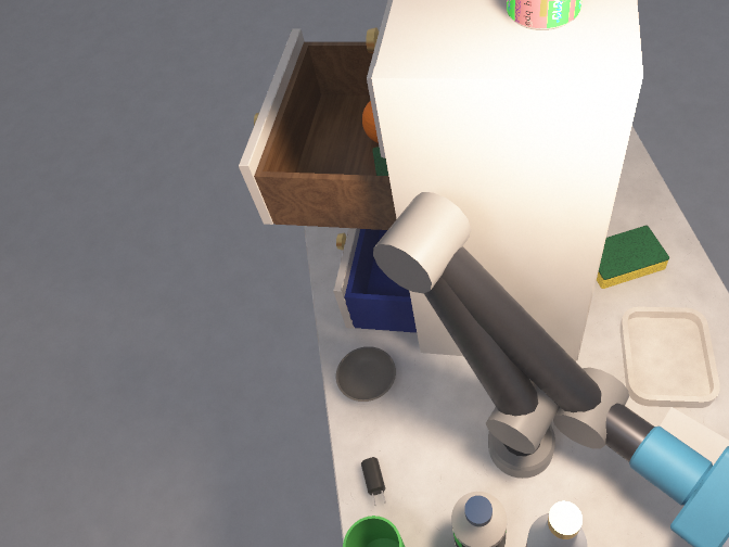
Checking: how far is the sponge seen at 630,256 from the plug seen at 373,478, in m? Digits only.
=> 0.500
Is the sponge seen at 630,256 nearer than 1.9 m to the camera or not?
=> yes
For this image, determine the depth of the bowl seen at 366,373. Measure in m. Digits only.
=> 0.967
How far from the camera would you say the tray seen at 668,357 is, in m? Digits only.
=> 0.908
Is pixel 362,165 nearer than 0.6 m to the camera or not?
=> no
